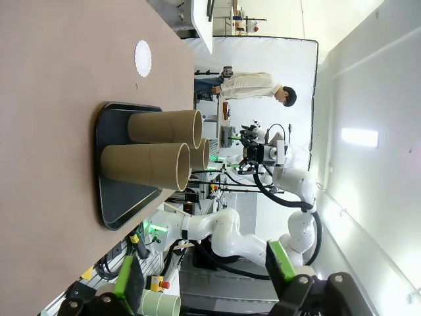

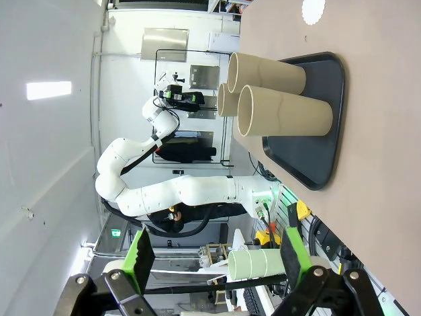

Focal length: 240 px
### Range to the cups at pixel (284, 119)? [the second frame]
About 37.5 cm

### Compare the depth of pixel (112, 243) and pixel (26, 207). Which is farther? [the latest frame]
Pixel (112, 243)

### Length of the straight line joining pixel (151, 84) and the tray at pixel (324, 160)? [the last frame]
About 401.8 cm

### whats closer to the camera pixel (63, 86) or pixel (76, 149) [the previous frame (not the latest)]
Pixel (63, 86)

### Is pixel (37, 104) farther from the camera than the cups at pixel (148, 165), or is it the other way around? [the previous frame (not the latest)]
The cups at pixel (148, 165)

